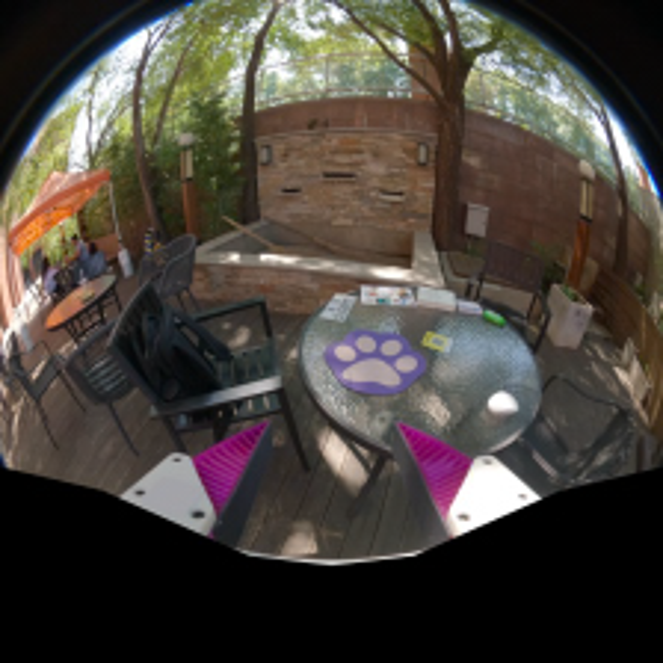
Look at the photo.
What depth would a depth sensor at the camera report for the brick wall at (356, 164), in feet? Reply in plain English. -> Looks like 9.6 feet.
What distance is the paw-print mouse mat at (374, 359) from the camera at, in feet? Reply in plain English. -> Roughly 2.3 feet from the viewpoint.
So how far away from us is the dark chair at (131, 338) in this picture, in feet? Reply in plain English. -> 2.0 feet from the camera.
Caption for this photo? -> Shady patio with outdoor tables and chairs
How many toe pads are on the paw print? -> There are four toe pads on the paw print.
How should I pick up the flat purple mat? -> Lift one edge first, then grip it there and raise it gently off the table.
